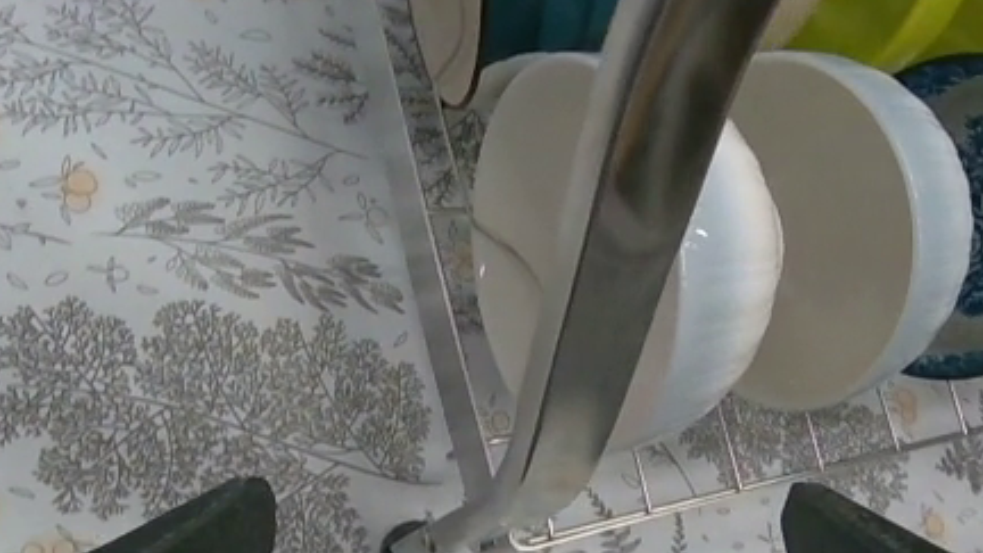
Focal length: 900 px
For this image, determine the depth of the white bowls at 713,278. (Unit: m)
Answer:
0.222
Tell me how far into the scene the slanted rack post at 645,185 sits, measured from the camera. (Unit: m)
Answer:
0.135
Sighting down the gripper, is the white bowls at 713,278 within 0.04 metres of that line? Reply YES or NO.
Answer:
NO
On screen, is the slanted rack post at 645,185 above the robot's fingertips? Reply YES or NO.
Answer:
YES
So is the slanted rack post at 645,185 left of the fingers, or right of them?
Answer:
right
